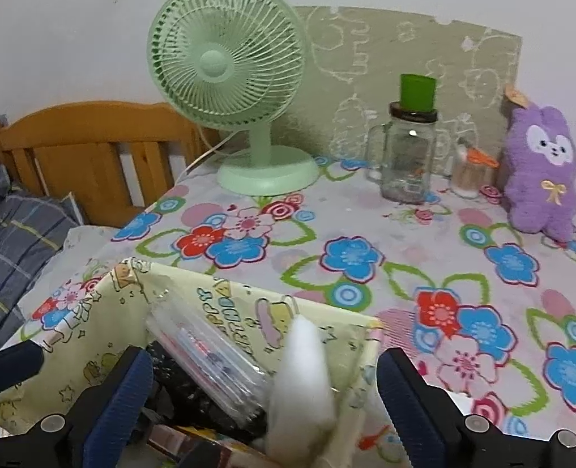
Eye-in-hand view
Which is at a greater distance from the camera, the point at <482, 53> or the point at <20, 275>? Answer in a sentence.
The point at <20, 275> is the more distant one.
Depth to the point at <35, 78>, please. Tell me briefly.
Around 75.7 cm.
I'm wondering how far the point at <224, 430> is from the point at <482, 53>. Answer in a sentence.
They're about 62.6 cm apart.
